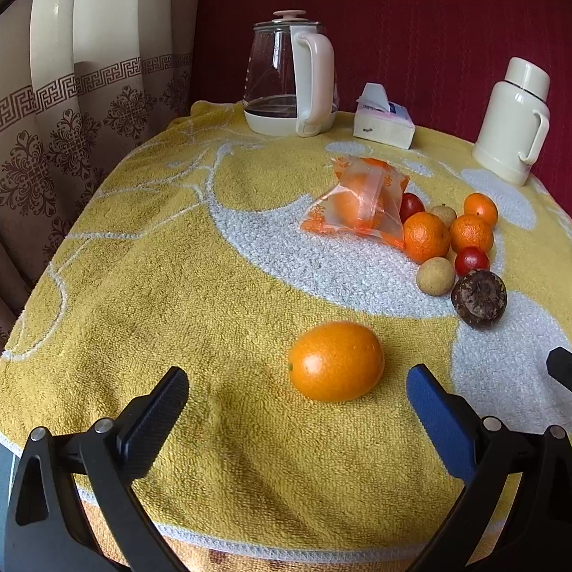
will need to grip the large orange @ (x=337, y=362), how wide is it
In mm, please. -> The true width of the large orange @ (x=337, y=362) is 43 mm.
Looking at this photo, is the large orange @ (x=337, y=362) or the yellow towel @ (x=190, y=265) farther from where the picture was taken? -> Out of the large orange @ (x=337, y=362) and the yellow towel @ (x=190, y=265), the one further from the camera is the yellow towel.
Tell me the distance from the viewpoint to the orange-printed bag @ (x=364, y=205). In mm, please. -> The range from the camera to the orange-printed bag @ (x=364, y=205) is 182 mm.
